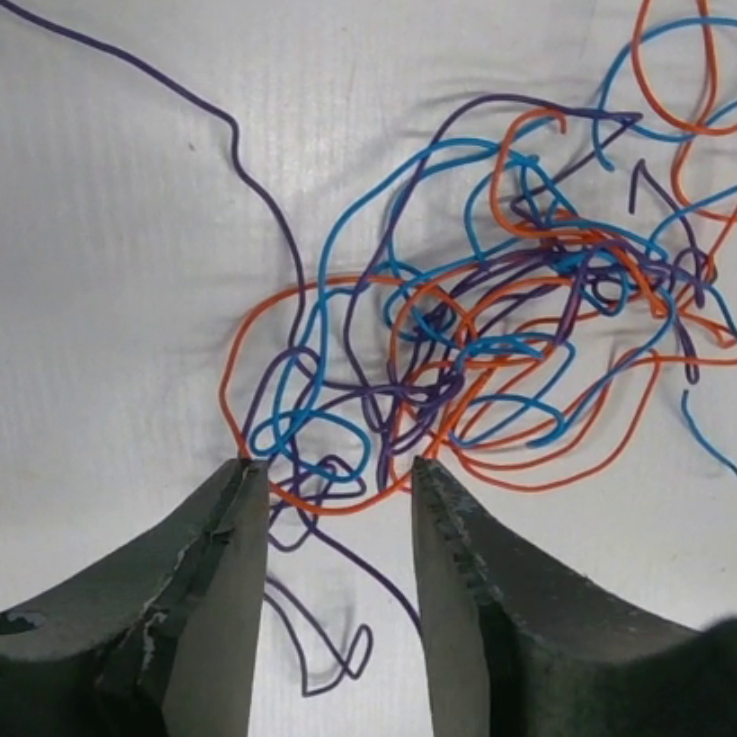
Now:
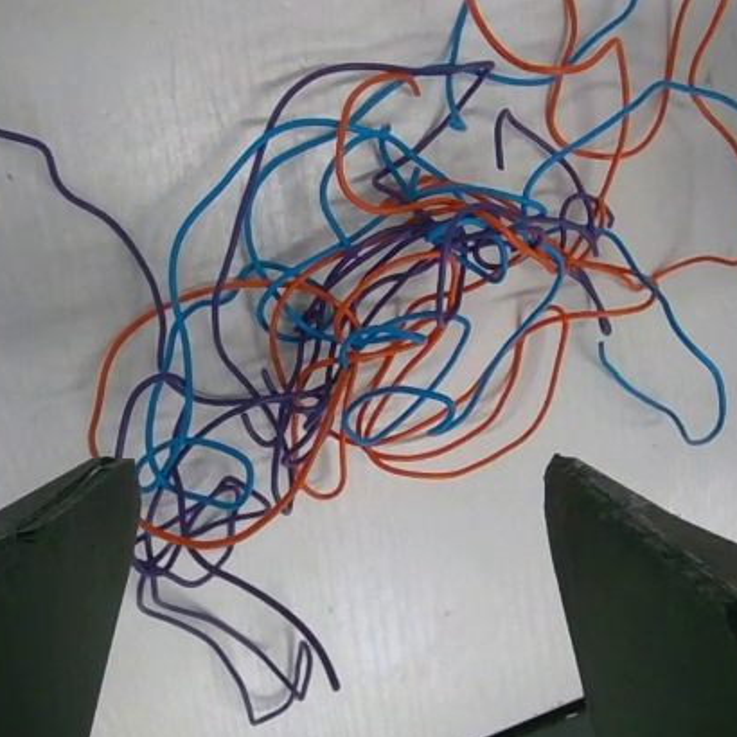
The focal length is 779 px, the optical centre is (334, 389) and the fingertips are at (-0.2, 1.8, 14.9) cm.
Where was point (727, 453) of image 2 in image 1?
out of view
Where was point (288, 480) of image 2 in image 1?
[385, 468]
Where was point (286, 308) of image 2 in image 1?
[412, 308]
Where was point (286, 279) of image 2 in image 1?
[418, 282]
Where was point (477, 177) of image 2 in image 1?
[602, 216]
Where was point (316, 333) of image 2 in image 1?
[434, 336]
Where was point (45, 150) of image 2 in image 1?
[235, 127]
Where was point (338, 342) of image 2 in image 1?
[455, 347]
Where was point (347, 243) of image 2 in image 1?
[482, 257]
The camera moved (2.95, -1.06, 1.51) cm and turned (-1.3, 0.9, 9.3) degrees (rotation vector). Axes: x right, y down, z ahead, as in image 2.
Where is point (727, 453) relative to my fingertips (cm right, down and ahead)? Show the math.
In image 1: out of view, so can't triangulate
Estimated depth ~ 31.1 cm
Right of the camera ~ 15.9 cm
Down from the camera ~ 2.6 cm
From the fingertips = (right, down, depth) - fingertips = (15.9, 2.6, 31.1) - (-0.2, 1.8, 14.9) = (16.1, 0.8, 16.2) cm
Would the fingertips close on that exact spot? no
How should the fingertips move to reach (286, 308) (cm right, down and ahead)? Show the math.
In image 1: (412, 308)
Lens distortion: small
Without the rotation = (412, 308) rotated by (1.3, -0.9, -9.3) degrees = (384, 280)
Parallax in x = 384 - 286 = 98 px
Pixels from centre = 384 - 334 = 50 px
Depth = (focal length * move right - pixels from centre * move ahead) / parallax = (779 * 2.95 - 50 * 1.51) / 98 = (2298.05 - 75.5) / 98 = 2222.55 / 98 = 22.7 cm
Right of the camera = (x - centre x) * depth / focal length = (286 - 334) * 22.7 / 779 = -1.4 cm
Down from the camera = (y - centre y) * depth / focal length = (308 - 389) * 22.7 / 779 = -2.4 cm
From the fingertips = (right, down, depth) - fingertips = (-1.4, -2.4, 22.7) - (-0.2, 1.8, 14.9) = (-1.2, -4.2, 7.8) cm
Would the fingertips close on that exact spot? no
